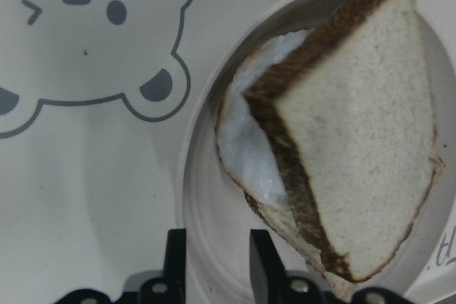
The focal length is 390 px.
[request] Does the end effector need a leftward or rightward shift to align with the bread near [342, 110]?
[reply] Right!
